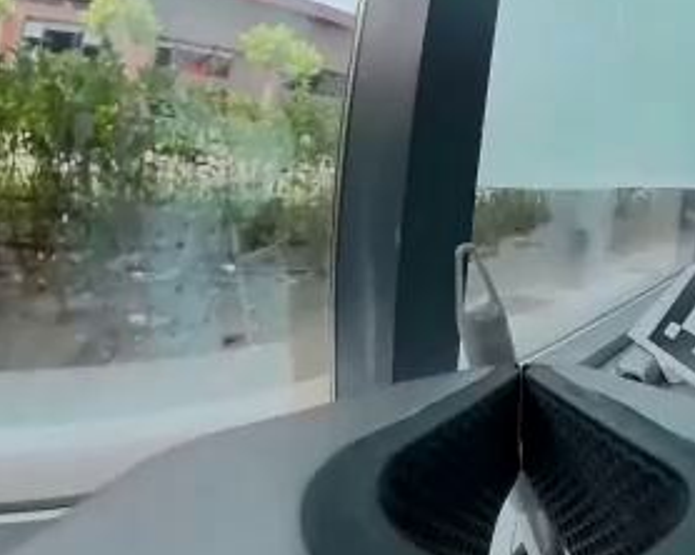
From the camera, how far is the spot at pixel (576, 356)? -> 61.0 centimetres.
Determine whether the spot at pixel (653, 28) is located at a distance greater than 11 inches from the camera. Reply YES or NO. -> YES.
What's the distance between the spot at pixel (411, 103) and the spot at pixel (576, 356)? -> 57.2 centimetres.
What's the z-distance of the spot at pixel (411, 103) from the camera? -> 26.7 centimetres.
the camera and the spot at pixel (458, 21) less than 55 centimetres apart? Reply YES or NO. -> YES.
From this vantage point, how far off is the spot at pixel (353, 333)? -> 36.3 centimetres.
